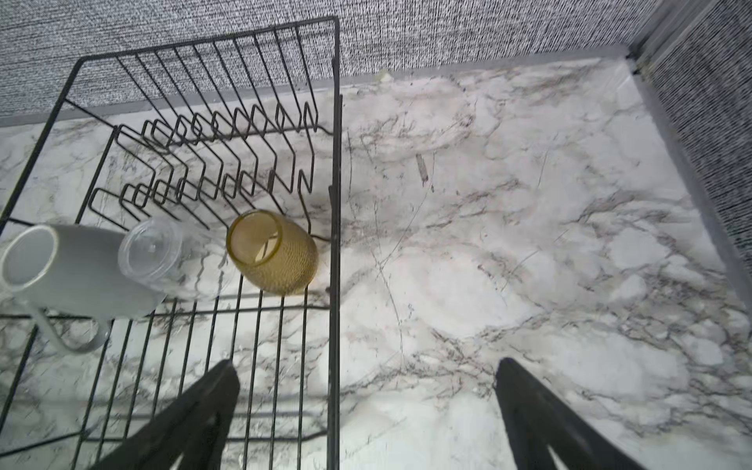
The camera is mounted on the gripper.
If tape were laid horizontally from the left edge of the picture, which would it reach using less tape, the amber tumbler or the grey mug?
the grey mug
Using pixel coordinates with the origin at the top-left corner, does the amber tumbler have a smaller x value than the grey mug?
no
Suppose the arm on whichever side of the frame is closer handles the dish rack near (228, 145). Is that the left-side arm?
yes
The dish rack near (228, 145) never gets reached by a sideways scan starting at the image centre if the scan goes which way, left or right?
right
